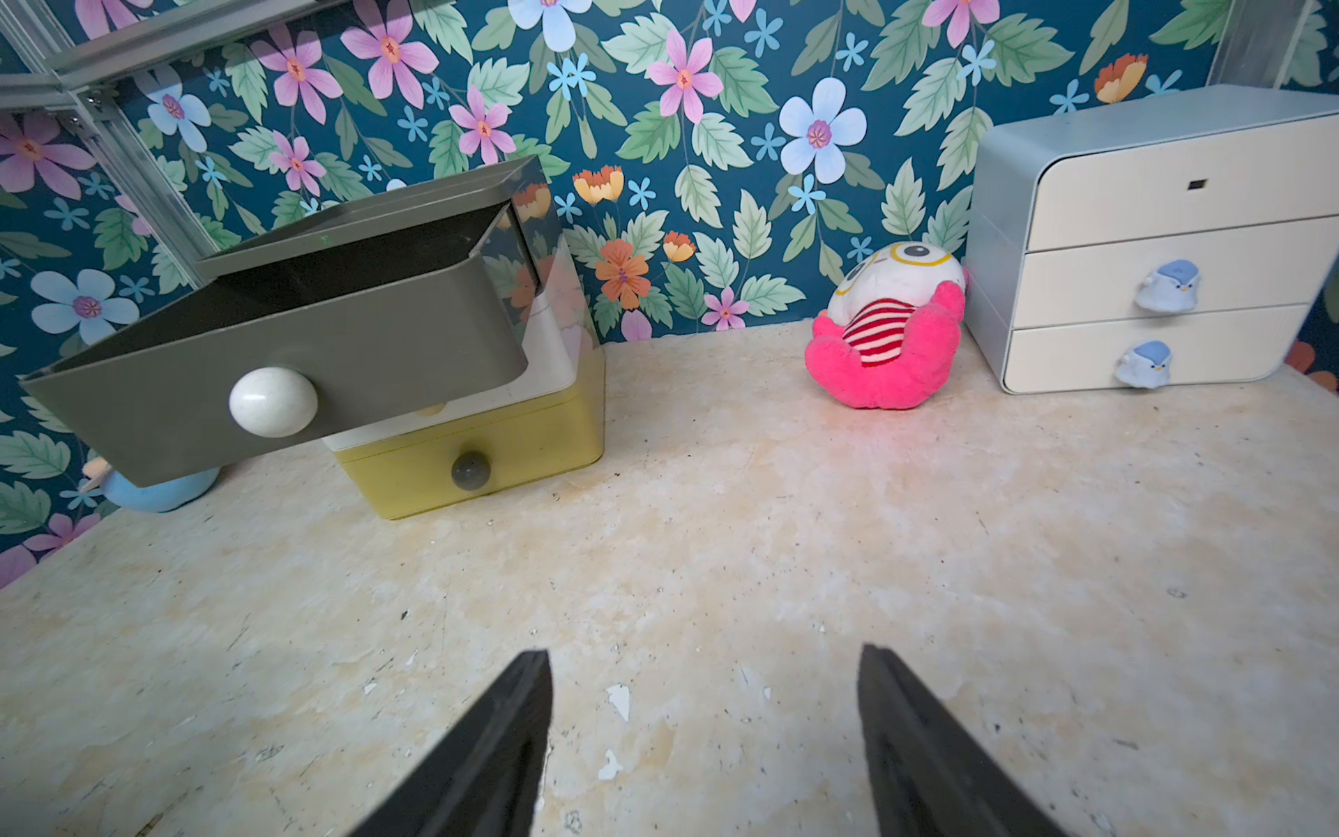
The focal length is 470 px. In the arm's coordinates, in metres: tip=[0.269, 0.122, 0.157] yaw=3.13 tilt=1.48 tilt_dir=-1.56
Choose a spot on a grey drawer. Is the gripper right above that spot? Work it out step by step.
Grey drawer: pixel (369, 298)
Going straight down, the gripper lands: below the image
Offset right in the image: about -0.135 m
Offset up in the image: about 0.141 m
Image right, in the arm's axes = (cos(yaw), sin(yaw)) = (cos(3.13), sin(3.13)) = (-1.000, 0.012)
Image up, in the arm's axes = (-sin(yaw), cos(yaw)) = (-0.012, -1.000)
Move = offset right * image right + offset up * image up = -0.135 * (-1.000, 0.012) + 0.141 * (-0.012, -1.000) = (0.133, -0.143) m
New position = tip + move = (0.269, 0.122) + (0.133, -0.143) = (0.402, -0.021) m
Distance to move = sqrt(0.133^2 + (-0.143)^2) = 0.195 m
Lined up (within 0.02 m)? 0.195 >= 0.02, so no
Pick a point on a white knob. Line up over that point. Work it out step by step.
White knob: pixel (272, 399)
Going straight down, the gripper lands: below the image
Offset right in the image: about -0.180 m
Offset up in the image: about 0.116 m
Image right, in the arm's axes = (cos(yaw), sin(yaw)) = (cos(3.13), sin(3.13)) = (-1.000, 0.012)
Image up, in the arm's axes = (-sin(yaw), cos(yaw)) = (-0.012, -1.000)
Move = offset right * image right + offset up * image up = -0.180 * (-1.000, 0.012) + 0.116 * (-0.012, -1.000) = (0.179, -0.118) m
New position = tip + move = (0.269, 0.122) + (0.179, -0.118) = (0.448, 0.004) m
Distance to move = sqrt(0.179^2 + (-0.118)^2) = 0.214 m
Lined up already (within 0.02 m)? 0.214 >= 0.02, so no
